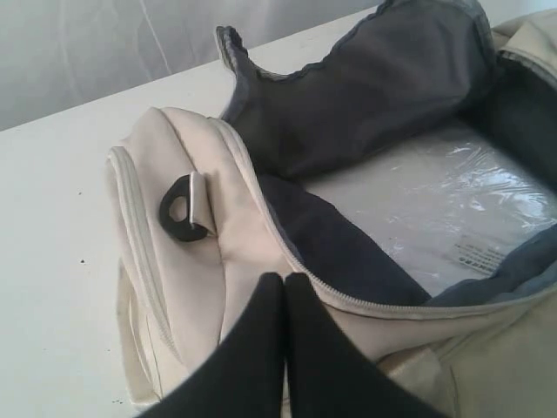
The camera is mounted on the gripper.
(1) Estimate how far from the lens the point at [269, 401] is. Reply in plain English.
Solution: Around 62 millimetres.
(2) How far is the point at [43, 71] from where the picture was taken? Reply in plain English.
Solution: Its depth is about 600 millimetres.
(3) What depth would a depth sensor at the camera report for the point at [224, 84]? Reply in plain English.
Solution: Close to 647 millimetres.
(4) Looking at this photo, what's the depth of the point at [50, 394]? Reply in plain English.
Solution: That's 370 millimetres.
